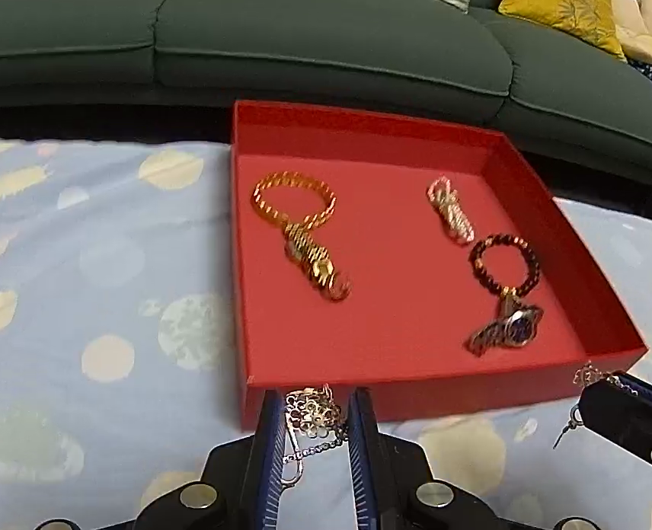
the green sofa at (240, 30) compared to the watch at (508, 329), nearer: the watch
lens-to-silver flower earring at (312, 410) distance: 12.8 cm
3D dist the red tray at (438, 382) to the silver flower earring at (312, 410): 9.5 cm
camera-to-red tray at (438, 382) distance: 20.5 cm
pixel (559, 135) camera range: 94.6 cm
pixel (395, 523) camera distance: 7.2 cm
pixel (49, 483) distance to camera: 17.3 cm
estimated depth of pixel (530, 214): 36.2 cm
